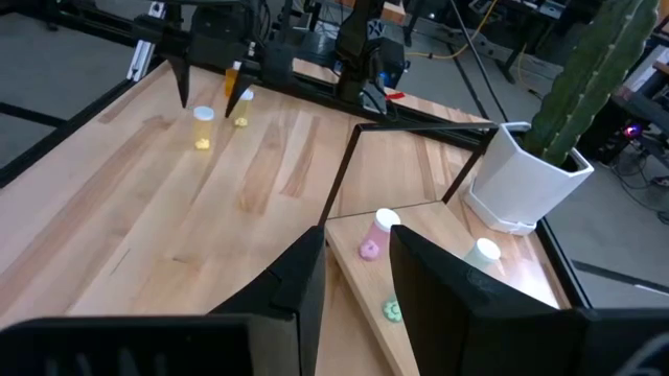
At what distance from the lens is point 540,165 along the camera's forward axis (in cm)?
46.0

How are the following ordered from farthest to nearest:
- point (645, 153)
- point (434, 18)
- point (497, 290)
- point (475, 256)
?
1. point (434, 18)
2. point (645, 153)
3. point (475, 256)
4. point (497, 290)

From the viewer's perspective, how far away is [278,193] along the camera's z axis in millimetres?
469

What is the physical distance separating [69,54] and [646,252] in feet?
12.716

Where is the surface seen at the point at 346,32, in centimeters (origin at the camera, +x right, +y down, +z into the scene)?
(2.6, -27.0, 60.2)

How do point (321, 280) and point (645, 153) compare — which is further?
point (645, 153)

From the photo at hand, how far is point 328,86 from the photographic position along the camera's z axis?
2.346ft

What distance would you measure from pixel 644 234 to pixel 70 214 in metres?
3.233

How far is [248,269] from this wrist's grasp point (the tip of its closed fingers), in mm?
292

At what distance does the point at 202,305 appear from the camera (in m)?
0.329

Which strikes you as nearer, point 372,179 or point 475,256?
point 475,256

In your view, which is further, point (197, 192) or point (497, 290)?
point (197, 192)

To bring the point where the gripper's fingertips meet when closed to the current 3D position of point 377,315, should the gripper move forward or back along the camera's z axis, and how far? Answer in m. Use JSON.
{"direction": "forward", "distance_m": 0.216}

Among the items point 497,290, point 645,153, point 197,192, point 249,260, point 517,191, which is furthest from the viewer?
point 645,153

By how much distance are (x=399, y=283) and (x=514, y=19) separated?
4.791 m

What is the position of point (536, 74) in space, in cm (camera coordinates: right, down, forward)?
(263.7, -140.8, 431.8)

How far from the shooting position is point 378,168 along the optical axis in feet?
1.904

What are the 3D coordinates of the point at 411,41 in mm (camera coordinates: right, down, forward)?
(962, -1735, 4096)

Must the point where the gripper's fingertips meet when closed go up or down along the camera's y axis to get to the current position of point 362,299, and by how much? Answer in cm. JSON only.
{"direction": "down", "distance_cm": 9.7}

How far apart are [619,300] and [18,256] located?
2.424m

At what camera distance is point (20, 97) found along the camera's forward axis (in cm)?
163.8

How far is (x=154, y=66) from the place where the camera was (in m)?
0.615

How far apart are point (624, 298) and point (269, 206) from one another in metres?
2.244

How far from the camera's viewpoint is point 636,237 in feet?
7.593

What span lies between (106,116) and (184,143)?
11.8cm

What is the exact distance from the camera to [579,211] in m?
2.371

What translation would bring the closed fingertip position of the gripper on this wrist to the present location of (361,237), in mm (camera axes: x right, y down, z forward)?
(23, 44, 285)
